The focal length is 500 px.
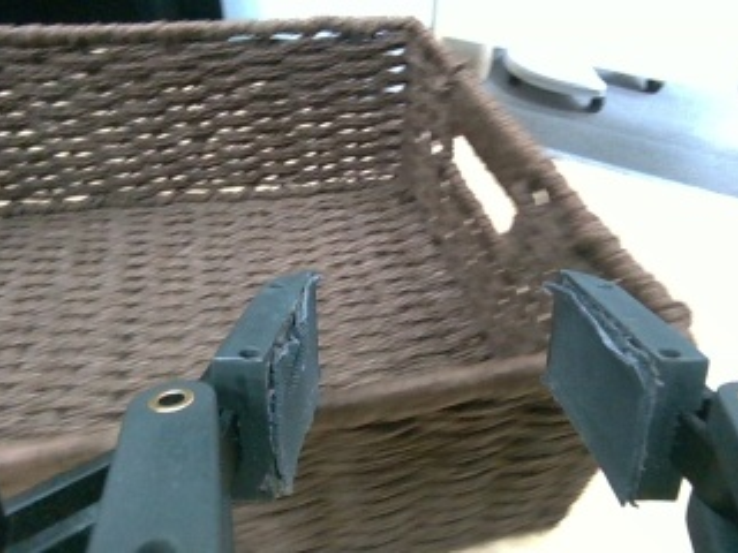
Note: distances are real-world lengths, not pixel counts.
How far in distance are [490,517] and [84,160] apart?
321mm

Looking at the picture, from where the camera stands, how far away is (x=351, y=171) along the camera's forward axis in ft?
1.215

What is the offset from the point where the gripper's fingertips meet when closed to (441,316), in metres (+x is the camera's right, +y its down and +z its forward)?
(0.027, 0.017, 0.173)

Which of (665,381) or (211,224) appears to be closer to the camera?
(665,381)

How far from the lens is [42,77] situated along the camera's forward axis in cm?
30.7

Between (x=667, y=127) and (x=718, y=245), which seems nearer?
(x=718, y=245)

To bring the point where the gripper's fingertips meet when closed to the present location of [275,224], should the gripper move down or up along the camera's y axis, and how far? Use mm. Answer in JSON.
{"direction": "up", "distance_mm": 41}

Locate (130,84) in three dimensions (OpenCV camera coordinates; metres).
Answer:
(-0.148, -0.120, 0.317)

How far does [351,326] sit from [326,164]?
0.459 ft

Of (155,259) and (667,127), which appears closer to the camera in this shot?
(155,259)

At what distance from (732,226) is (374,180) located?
0.869 feet

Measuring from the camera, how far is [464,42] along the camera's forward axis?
1678 millimetres

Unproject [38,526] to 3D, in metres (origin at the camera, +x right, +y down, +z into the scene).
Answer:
(-0.040, 0.030, 0.063)

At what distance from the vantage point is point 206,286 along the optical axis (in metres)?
0.294

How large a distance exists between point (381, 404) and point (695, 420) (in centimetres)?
8.6

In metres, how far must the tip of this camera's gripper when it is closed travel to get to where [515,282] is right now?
0.147

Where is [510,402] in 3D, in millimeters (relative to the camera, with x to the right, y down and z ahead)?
(44, 39, 154)

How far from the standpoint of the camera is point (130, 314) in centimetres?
27.7

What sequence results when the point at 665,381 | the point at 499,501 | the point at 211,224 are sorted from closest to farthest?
1. the point at 665,381
2. the point at 499,501
3. the point at 211,224

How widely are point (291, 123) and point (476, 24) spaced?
1.700 meters

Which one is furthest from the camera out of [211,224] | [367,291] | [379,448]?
[211,224]

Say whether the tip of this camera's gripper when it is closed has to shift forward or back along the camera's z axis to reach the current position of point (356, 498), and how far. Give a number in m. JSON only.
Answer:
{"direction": "forward", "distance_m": 0.057}

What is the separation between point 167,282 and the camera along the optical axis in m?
0.295

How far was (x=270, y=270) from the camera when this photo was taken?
1.013 ft

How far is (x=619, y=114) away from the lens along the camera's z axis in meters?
1.720

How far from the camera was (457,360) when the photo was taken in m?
0.262

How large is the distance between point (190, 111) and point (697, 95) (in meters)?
2.119
